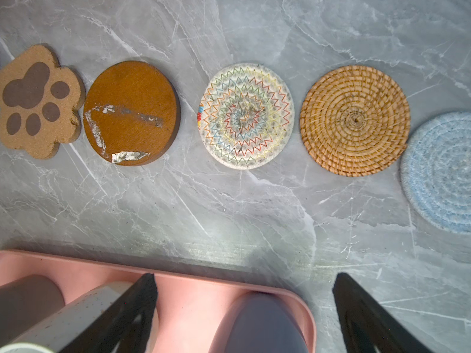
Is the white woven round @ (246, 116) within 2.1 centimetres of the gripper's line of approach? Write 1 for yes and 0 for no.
0
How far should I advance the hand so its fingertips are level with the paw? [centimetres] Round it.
19
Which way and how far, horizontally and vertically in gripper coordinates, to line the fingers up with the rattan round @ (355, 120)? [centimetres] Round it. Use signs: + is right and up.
(+11, +4)
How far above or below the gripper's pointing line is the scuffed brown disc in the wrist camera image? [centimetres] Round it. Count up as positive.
+4
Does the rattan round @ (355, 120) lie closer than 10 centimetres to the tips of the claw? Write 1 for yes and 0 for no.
0
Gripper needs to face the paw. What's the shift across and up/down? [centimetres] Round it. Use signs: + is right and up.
(-25, +5)
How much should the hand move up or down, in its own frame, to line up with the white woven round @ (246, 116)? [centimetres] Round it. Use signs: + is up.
+4
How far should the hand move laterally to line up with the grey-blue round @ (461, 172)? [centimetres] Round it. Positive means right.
+21
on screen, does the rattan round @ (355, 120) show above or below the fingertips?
above
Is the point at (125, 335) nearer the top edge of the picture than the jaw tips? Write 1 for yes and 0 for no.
0
